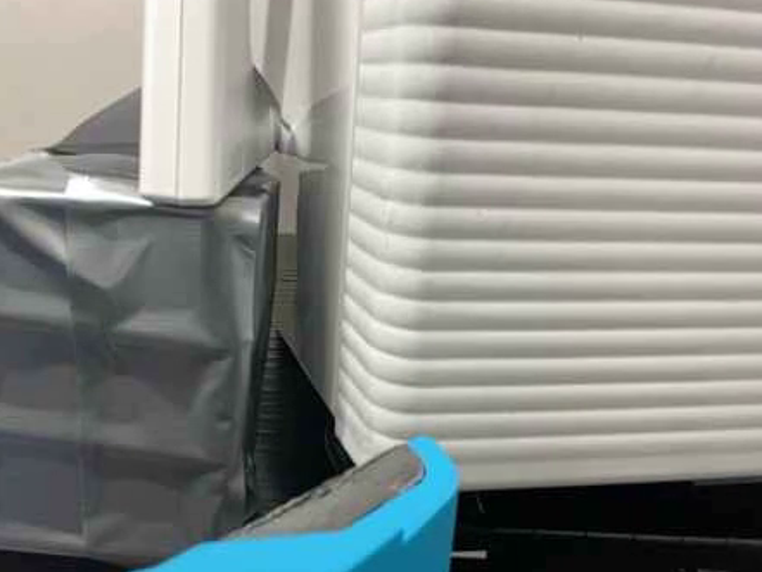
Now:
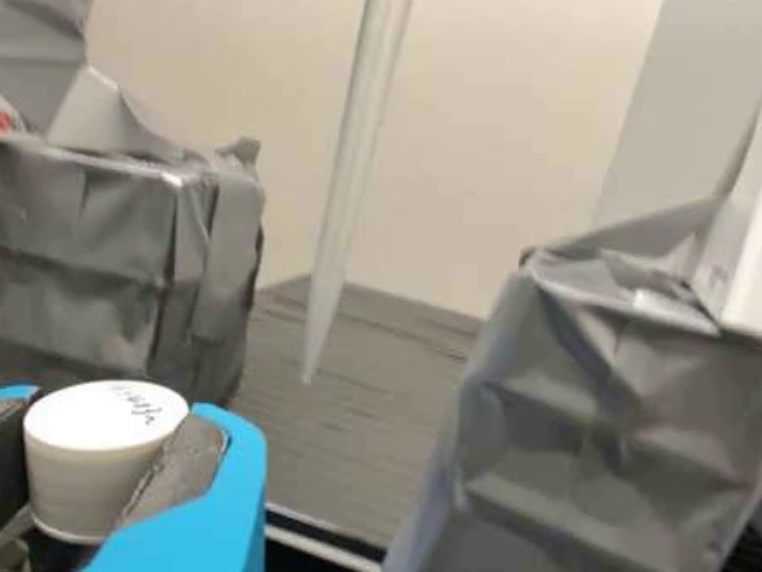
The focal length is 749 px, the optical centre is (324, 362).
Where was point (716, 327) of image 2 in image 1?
[148, 201]
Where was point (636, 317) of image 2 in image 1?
[69, 205]
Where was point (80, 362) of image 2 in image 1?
out of view
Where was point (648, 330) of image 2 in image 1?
[89, 217]
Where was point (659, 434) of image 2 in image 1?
[138, 321]
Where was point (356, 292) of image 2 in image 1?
hidden
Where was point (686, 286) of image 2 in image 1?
hidden
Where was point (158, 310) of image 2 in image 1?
out of view
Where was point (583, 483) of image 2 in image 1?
[89, 389]
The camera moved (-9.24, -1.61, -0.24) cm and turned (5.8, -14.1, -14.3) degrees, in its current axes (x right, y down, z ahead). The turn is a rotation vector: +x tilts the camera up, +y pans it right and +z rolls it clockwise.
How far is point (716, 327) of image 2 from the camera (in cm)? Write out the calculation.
Same point in image 1: (148, 201)
Lens distortion: small
Corrected for the turn = (148, 201) rotated by (-5.8, 14.1, 14.3) degrees = (369, 267)
Parallax in x = 369 − 716 = -347 px
Pixels from centre = 369 − 324 = 45 px
Depth = (focal length × move right − pixels from centre × move ahead) / parallax = (749 × (-9.24) − 45 × (-0.24)) / (-347) = (-6920.76 − (-10.8)) / (-347) = -6909.96 / (-347) = 19.9 cm
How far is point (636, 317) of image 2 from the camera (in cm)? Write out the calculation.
Same point in image 1: (69, 205)
Lens distortion: small
Corrected for the turn = (69, 205) rotated by (-5.8, 14.1, 14.3) degrees = (297, 255)
Parallax in x = 297 − 636 = -339 px
Pixels from centre = 297 − 324 = -27 px
Depth = (focal length × move right − pixels from centre × move ahead) / parallax = (749 × (-9.24) − (-27) × (-0.24)) / (-339) = (-6920.76 − 6.48) / (-339) = -6927.24 / (-339) = 20.4 cm
